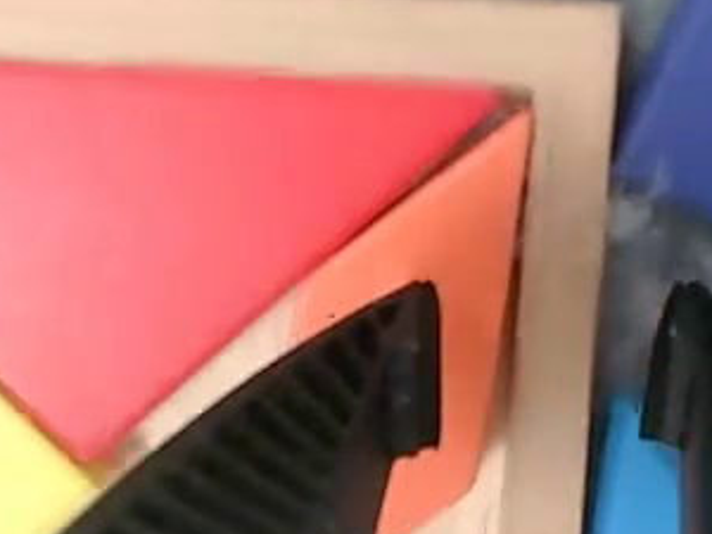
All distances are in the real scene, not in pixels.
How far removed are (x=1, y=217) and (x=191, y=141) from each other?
26 mm

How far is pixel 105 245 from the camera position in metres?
0.142

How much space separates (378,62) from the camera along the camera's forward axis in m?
0.132

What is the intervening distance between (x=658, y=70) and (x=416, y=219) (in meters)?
0.036

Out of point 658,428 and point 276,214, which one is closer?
point 658,428

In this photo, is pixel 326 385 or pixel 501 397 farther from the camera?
pixel 501 397

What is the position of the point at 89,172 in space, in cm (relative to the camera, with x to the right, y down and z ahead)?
(-3.3, -1.2, 14.0)

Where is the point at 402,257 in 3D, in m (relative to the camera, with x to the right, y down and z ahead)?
(0.006, -0.001, 0.139)

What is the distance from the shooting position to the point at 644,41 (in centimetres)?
13.4

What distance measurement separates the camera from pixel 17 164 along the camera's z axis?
0.460 ft

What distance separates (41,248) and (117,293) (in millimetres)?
11

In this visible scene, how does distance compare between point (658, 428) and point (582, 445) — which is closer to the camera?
point (658, 428)

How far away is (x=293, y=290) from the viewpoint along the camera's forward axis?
0.471 feet

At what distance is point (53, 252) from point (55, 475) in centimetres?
3.0

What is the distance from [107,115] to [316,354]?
0.146ft

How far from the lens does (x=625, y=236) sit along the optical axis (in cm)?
14.2

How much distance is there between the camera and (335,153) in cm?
13.6

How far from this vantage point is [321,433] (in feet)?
0.352

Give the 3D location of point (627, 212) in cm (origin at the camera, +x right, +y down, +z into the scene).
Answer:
(3.6, -0.7, 14.1)

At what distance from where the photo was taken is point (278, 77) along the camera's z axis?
134mm

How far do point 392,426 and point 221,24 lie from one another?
53mm
